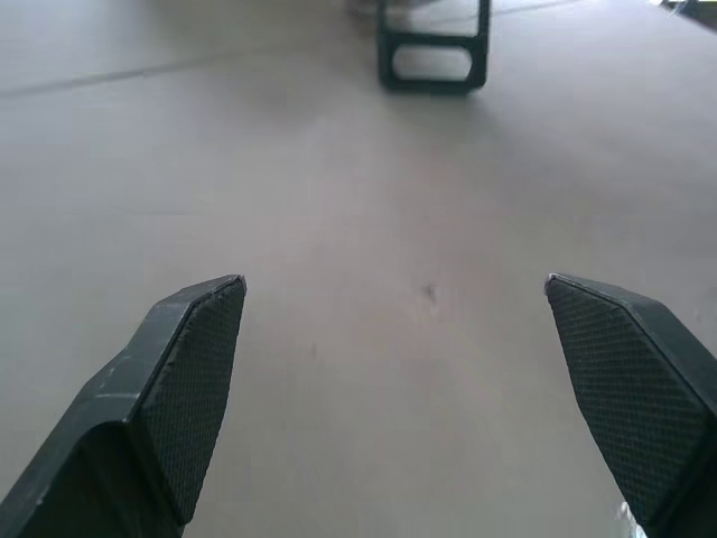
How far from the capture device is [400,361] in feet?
0.56

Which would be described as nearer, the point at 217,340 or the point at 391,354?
the point at 217,340

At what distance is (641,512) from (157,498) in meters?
0.07

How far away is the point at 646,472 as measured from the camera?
0.217 ft

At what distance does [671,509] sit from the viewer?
6.2 centimetres

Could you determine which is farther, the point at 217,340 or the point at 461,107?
the point at 461,107

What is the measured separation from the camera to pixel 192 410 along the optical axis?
0.228ft

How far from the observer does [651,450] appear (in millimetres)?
65

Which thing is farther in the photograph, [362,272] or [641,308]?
[362,272]

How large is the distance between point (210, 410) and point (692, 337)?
78mm

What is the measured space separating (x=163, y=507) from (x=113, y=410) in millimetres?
19

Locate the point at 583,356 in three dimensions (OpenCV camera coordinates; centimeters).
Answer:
(4.3, 1.6, 8.5)

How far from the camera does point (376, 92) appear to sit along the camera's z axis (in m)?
0.30

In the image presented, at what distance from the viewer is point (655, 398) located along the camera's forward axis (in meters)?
0.07

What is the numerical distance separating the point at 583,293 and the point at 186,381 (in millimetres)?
73

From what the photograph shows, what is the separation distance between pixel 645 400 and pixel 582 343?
2.0cm

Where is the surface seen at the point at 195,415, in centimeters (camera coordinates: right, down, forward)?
(-2.6, 2.3, 7.1)

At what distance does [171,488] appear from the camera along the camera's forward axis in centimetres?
6.3

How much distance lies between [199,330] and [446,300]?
0.14 meters

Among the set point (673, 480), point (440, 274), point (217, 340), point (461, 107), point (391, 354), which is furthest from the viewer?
point (461, 107)

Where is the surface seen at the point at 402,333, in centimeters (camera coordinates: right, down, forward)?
(1.8, 2.5, 17.9)

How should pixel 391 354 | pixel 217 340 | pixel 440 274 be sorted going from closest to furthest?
pixel 217 340 < pixel 391 354 < pixel 440 274

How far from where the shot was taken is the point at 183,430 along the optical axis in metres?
0.07
